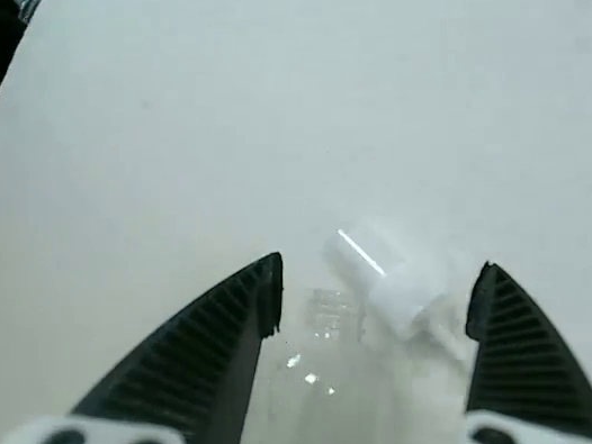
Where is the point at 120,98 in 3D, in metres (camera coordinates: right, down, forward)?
(-0.082, -0.058, 0.241)

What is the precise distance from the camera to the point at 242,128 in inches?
8.27

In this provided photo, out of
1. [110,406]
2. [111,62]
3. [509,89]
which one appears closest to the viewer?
[110,406]

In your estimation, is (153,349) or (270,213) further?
(270,213)

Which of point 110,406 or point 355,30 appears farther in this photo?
point 355,30

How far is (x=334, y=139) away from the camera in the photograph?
0.19m

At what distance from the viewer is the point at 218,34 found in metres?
0.22

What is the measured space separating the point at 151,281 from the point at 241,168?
6.5 cm

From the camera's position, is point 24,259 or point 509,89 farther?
point 24,259

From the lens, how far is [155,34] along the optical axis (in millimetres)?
235

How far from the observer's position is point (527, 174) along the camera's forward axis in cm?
16.4

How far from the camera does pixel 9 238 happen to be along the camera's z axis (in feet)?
0.88

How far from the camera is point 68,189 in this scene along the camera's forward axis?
251 millimetres

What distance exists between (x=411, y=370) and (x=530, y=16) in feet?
0.42

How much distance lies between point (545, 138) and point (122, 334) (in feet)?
0.61

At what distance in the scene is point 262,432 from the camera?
194 millimetres

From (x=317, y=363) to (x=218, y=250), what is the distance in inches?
2.41

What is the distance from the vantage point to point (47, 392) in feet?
0.80

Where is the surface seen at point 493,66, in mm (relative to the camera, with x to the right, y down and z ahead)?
(68, -53, 172)

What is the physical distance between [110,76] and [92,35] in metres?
0.03

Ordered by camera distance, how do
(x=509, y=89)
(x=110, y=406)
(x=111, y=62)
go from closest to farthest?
1. (x=110, y=406)
2. (x=509, y=89)
3. (x=111, y=62)

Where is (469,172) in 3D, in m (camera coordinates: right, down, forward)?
(0.059, -0.017, 0.171)

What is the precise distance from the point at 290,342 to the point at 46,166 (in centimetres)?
15.8
